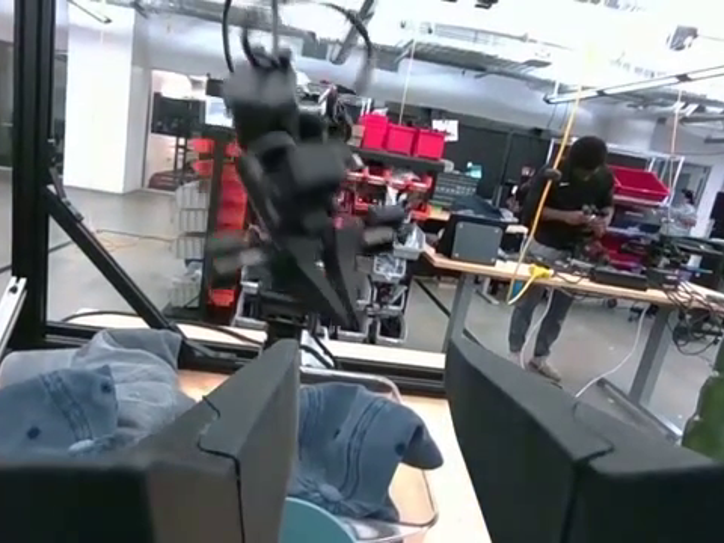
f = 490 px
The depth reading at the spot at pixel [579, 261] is 277 cm.
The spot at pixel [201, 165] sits 264 cm from the camera.
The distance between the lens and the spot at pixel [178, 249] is 284 cm.
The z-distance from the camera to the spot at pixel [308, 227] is 40 cm.
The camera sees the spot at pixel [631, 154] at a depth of 519 cm.
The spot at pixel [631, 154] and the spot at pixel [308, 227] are 566 cm apart.
